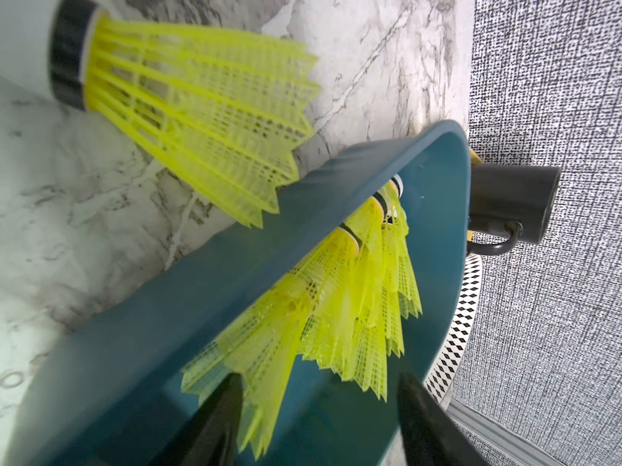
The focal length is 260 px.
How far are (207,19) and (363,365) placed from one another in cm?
16.5

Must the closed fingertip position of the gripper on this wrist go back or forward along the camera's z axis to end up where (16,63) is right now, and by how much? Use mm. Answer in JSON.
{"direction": "back", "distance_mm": 32}

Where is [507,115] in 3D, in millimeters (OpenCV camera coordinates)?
(255, -143, 337)

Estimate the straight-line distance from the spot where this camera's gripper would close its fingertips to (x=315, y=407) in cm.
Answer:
11.5

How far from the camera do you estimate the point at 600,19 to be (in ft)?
0.865

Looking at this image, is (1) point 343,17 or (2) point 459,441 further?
(1) point 343,17

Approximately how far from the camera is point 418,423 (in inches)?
2.90

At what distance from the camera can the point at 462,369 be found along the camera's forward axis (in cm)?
59.7

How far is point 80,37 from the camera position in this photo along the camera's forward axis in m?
0.062

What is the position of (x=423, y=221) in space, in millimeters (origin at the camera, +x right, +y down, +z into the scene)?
(85, -8, 196)

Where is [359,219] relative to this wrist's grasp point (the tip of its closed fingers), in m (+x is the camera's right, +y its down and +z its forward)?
(0.023, -0.058, 0.041)

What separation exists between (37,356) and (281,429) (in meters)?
0.148

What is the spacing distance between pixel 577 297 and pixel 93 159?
568 millimetres

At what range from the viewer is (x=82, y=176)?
0.087m

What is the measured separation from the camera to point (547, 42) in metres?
0.291

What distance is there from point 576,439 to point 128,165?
80.2 cm

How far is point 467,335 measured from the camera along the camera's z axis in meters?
0.394

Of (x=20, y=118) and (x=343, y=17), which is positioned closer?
(x=20, y=118)

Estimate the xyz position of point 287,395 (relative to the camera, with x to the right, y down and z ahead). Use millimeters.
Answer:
(-16, 106, 180)

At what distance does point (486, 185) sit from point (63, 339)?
0.363 meters

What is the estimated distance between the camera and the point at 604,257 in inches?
13.46

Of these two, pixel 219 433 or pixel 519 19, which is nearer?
pixel 219 433

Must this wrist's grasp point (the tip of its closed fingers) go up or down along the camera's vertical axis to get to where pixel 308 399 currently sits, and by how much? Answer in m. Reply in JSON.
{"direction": "down", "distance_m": 0.064}

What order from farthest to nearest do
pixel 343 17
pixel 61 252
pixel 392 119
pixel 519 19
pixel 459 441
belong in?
pixel 519 19 → pixel 392 119 → pixel 343 17 → pixel 61 252 → pixel 459 441

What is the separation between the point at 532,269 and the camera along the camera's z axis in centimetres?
40.4

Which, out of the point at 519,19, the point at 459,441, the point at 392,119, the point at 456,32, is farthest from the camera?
the point at 519,19

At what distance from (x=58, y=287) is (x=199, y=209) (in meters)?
0.052
